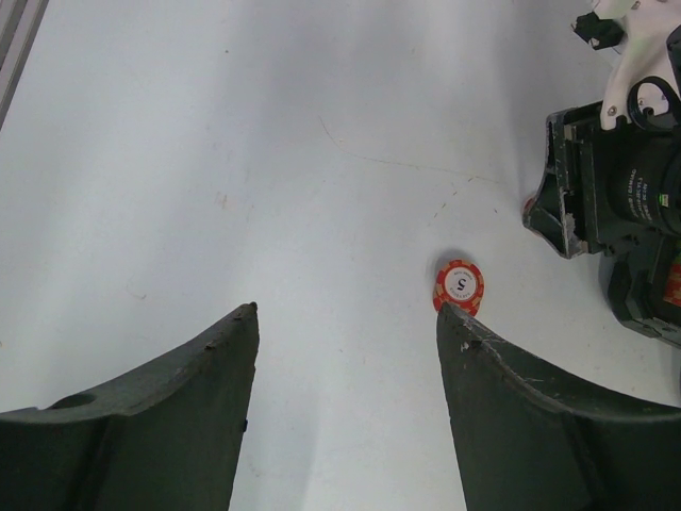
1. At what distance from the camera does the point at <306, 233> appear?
~36.5 centimetres
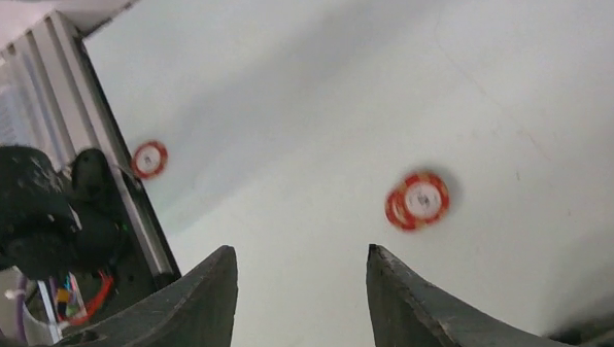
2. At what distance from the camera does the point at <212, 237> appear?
~39.8 centimetres
